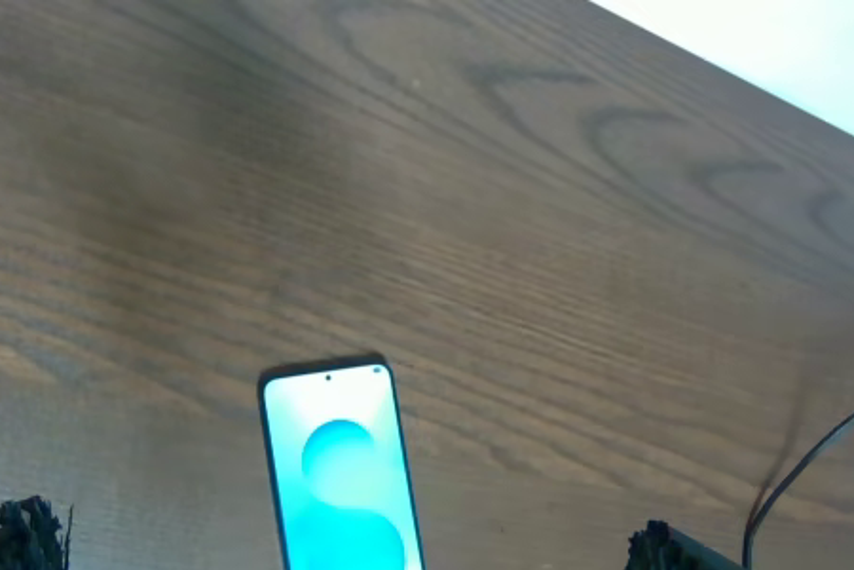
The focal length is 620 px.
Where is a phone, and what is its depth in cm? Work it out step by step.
Pixel: (329, 401)
Opposite edges: (279, 528), (413, 507)
Size in the image = √((413 - 279)² + (528 - 507)²) = 136 px
Real size ≈ 7.3 cm
Distance = focal length · real size / size in the image = 620 · 7.3 / 136 = 33.3 cm
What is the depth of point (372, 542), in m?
0.323
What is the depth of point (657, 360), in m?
0.427
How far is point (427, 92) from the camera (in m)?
0.390
